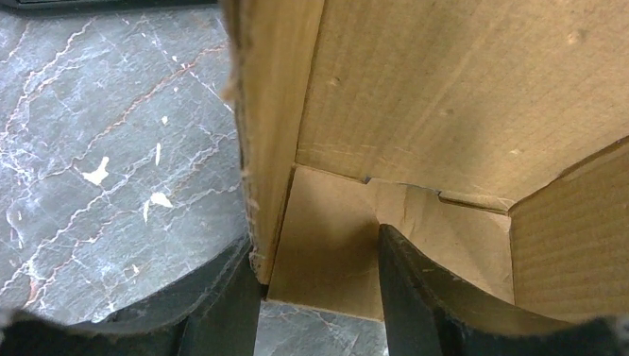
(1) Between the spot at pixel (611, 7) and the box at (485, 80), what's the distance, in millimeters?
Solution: About 27 mm.
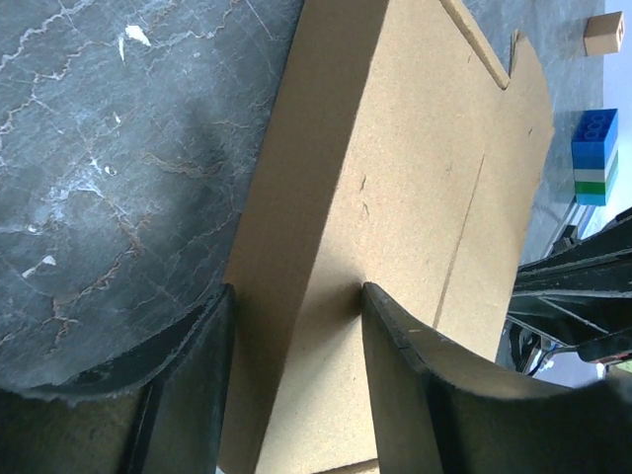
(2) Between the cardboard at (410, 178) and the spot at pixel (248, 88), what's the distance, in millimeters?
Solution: About 69 mm.
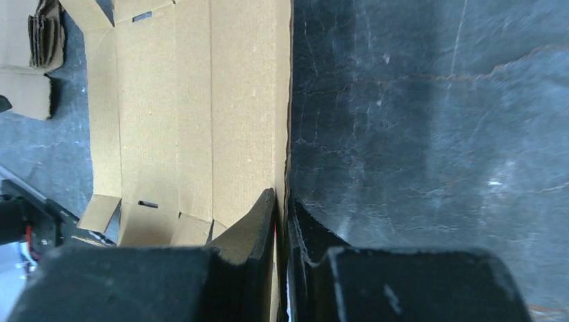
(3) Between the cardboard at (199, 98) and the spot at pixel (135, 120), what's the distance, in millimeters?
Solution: About 90 mm.
